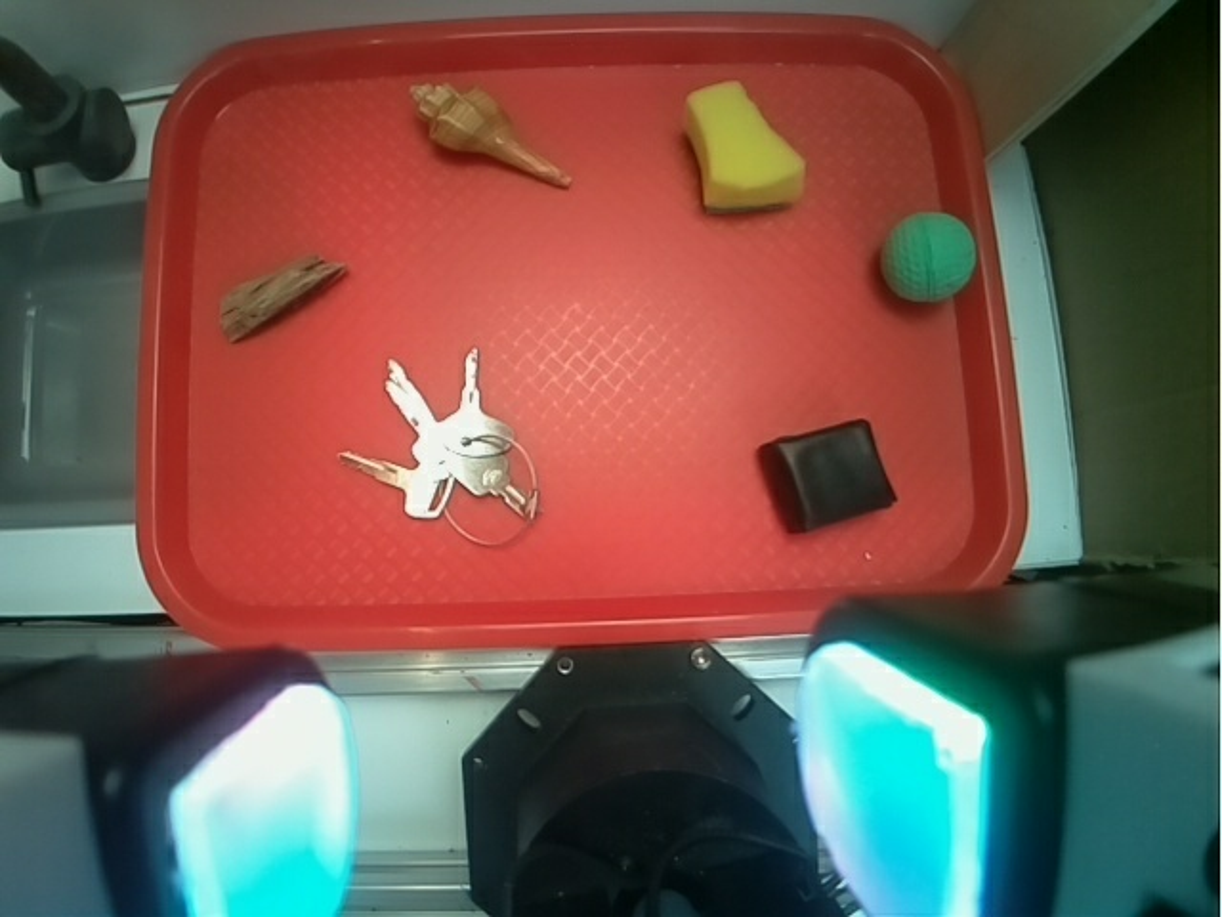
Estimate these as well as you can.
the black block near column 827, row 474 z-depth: 27.1 cm
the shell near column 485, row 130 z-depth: 28.9 cm
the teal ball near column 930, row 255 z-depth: 27.0 cm
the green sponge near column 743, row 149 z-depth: 27.8 cm
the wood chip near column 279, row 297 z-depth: 28.9 cm
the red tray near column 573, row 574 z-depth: 29.2 cm
